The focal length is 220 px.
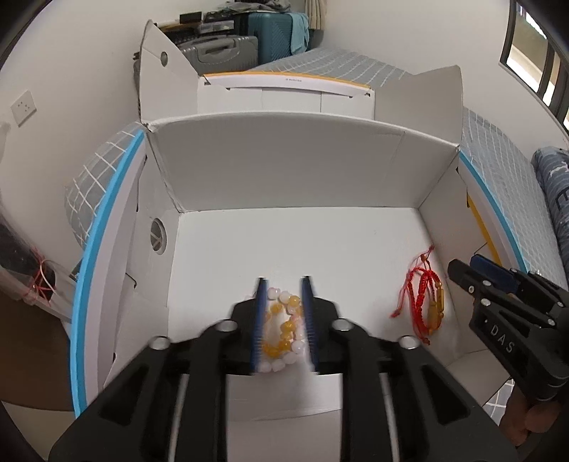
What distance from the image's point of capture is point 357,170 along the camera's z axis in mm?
215

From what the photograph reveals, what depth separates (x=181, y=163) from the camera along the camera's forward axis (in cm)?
18.1

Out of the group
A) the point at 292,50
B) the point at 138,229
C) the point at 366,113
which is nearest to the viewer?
the point at 138,229

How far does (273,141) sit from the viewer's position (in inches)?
6.99

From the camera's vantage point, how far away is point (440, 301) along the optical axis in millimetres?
198

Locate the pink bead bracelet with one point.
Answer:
[281,361]

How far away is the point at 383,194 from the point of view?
0.817 ft

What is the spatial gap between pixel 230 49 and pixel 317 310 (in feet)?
2.815

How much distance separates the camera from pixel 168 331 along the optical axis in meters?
0.170

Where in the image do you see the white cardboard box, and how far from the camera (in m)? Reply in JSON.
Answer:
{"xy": [285, 178], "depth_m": 0.216}

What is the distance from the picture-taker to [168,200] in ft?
0.677

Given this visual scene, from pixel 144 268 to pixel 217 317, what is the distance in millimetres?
78

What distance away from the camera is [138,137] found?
131 mm

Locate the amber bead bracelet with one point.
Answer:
(281,331)

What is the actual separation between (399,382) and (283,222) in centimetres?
20.6

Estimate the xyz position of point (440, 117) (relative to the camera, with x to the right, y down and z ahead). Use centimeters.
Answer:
(21.1, -15.5, 20.4)

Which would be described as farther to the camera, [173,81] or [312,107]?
[312,107]

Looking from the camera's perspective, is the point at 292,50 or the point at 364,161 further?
the point at 292,50

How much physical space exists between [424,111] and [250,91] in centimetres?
29.1

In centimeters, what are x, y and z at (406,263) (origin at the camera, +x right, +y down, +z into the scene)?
(14.6, 3.6, 22.8)
